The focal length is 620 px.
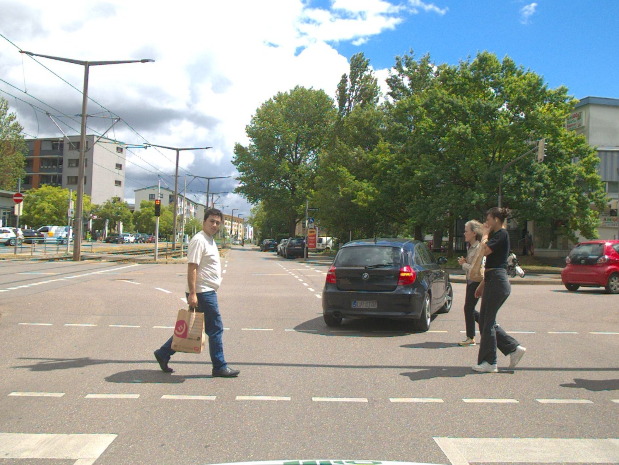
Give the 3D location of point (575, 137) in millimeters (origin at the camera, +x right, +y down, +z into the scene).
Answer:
(15909, -5387, 37562)

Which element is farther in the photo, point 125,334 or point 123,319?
point 123,319

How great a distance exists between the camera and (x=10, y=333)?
29.4ft

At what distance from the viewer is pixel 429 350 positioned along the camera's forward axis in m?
8.24

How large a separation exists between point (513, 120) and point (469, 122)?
8.12 feet

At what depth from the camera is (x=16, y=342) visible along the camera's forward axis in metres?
8.32

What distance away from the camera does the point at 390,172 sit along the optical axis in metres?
42.7

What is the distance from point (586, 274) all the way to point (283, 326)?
36.1 feet

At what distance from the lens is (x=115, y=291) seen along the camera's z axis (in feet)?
51.1

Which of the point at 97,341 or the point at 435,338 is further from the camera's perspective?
the point at 435,338

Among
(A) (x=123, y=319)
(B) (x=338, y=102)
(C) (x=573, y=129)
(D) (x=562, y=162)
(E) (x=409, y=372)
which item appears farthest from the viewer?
(B) (x=338, y=102)

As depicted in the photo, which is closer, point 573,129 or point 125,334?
point 125,334

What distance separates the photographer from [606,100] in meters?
41.2

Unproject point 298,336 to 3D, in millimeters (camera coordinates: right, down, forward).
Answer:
(-166, 1467, 9234)

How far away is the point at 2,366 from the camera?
687 centimetres

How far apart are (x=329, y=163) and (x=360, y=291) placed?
42711 millimetres

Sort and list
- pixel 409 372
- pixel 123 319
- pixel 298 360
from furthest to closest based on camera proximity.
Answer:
pixel 123 319, pixel 298 360, pixel 409 372

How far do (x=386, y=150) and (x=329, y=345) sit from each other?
37.5 metres

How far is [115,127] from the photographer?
31.4 metres

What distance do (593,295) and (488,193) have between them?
1781cm

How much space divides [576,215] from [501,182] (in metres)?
5.20

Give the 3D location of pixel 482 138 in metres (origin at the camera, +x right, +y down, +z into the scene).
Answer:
(10.15, -5.23, 36.82)

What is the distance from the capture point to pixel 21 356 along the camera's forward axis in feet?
24.3
